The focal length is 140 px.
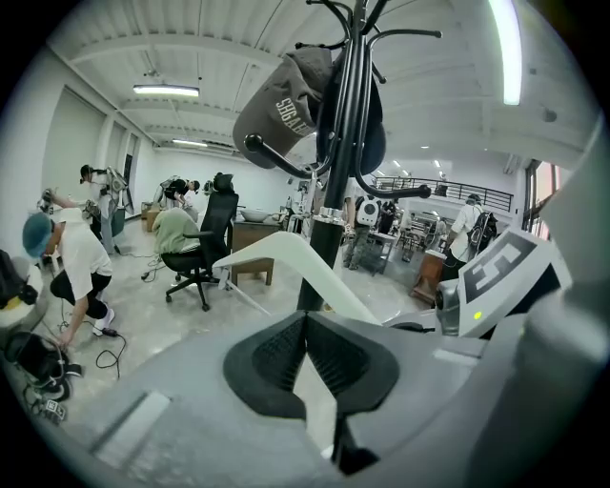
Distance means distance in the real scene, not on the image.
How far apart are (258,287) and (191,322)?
2.778 ft

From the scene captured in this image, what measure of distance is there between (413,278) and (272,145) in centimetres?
331.1

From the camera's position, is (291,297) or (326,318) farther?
(291,297)

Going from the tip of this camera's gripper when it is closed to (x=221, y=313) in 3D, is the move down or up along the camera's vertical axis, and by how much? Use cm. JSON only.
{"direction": "down", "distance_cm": 59.2}

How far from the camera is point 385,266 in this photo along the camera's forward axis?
2817 mm

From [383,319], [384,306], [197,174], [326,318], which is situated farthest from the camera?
[197,174]

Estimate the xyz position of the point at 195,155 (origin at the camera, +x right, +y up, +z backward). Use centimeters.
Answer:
(-362.7, 290.2, -365.9)

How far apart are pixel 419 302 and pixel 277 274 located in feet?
7.46

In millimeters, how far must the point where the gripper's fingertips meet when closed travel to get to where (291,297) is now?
1612

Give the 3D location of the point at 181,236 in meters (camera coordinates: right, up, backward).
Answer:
(-1.140, 0.057, -1.089)

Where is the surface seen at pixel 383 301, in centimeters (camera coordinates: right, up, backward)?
(109.7, -82.2, -178.8)

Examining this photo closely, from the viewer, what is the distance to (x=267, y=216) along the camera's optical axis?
5.211 feet

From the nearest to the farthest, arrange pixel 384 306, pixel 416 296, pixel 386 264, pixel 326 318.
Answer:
1. pixel 326 318
2. pixel 384 306
3. pixel 416 296
4. pixel 386 264

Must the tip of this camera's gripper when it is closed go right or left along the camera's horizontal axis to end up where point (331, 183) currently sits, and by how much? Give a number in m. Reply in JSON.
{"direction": "right", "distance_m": 0.033}

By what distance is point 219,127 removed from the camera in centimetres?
298.7

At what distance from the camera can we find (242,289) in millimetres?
1555

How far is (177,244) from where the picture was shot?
105.4 centimetres

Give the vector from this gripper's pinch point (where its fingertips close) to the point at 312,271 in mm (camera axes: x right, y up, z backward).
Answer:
(0, 21, -51)

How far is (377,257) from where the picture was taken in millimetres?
2869

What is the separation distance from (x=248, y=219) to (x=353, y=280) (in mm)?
1881

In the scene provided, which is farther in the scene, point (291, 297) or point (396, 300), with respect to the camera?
point (396, 300)

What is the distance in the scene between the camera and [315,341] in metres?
0.09

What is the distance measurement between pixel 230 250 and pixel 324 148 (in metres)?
1.47

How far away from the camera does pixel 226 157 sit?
411.0 centimetres

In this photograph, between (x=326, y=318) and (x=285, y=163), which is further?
(x=285, y=163)

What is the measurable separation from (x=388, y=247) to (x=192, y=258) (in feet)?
11.17

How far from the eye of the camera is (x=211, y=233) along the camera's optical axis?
1.04m
